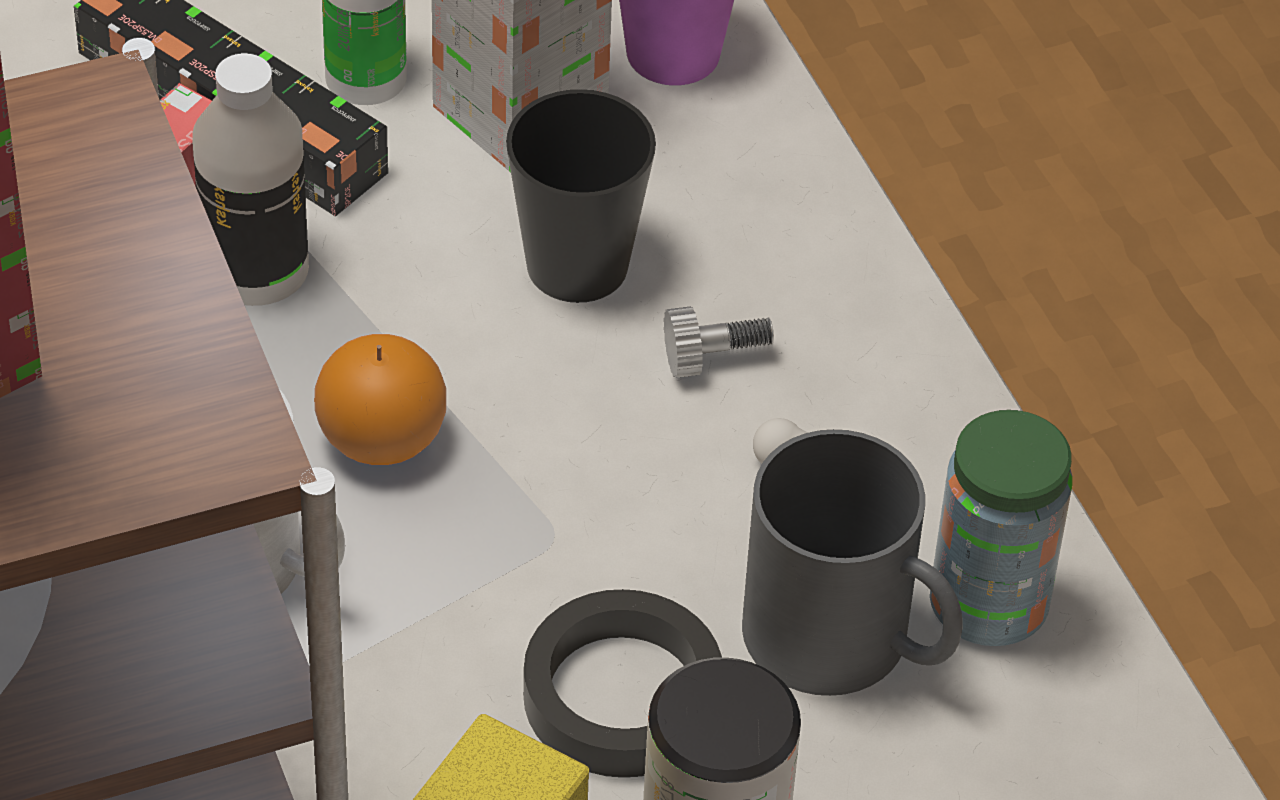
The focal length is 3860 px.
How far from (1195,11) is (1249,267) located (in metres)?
0.318

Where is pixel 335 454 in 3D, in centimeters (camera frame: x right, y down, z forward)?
(-16.6, 3.0, 210.3)

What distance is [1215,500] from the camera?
315.1 cm

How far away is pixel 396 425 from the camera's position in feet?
6.744

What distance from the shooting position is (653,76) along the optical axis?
229.5 cm

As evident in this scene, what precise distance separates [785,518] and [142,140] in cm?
53.5

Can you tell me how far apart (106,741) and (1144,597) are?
5.323 ft

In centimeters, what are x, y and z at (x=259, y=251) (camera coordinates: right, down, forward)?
(-21.1, -8.2, 213.8)

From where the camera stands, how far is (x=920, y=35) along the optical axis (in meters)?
3.495

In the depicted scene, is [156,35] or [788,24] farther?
[788,24]

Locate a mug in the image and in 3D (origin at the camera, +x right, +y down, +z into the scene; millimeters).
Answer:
(839, 600), at (101, 101, 1947)

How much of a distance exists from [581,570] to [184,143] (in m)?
0.357

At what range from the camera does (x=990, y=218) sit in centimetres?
334.9

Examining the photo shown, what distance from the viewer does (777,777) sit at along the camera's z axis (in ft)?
6.093

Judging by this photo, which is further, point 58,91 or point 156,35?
point 156,35

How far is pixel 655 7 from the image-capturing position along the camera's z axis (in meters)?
2.240

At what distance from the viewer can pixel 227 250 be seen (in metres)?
2.141

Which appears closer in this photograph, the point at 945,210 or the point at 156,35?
the point at 156,35
